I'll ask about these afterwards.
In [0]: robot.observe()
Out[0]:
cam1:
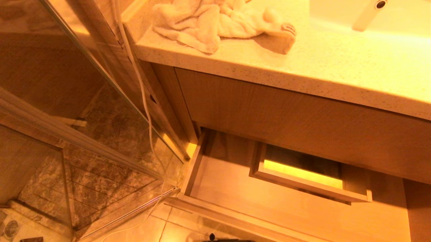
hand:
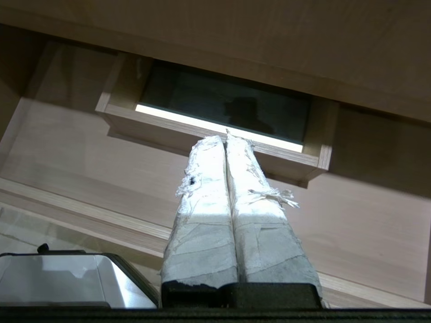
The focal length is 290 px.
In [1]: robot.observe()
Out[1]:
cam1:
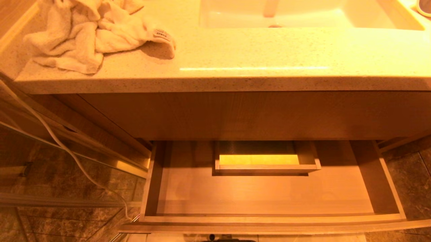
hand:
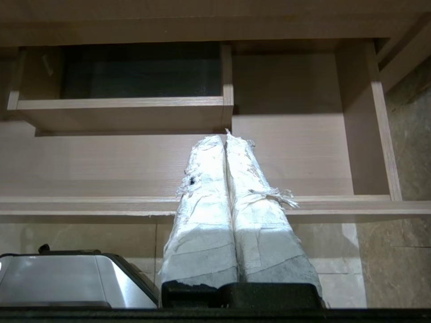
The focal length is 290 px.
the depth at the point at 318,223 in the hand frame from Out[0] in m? The point at 318,223 in the hand frame from Out[0] sits about 0.597m away.
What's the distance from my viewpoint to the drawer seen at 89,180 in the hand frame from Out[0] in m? The drawer seen at 89,180 in the hand frame from Out[0] sits about 0.586m away.
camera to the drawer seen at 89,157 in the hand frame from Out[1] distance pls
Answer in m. Around 0.606m.
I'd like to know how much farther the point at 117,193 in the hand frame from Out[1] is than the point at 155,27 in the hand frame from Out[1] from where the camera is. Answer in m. 0.140m behind.
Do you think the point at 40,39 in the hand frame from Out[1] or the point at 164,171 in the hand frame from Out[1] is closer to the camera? I'd say the point at 40,39 in the hand frame from Out[1].
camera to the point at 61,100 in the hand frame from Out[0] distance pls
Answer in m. 0.621m, roughly.
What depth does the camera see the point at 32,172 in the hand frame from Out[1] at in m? Somewhere near 0.595m.
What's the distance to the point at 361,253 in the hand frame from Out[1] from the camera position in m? It's 0.798m away.
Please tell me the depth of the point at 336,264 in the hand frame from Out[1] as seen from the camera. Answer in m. Its depth is about 0.797m.
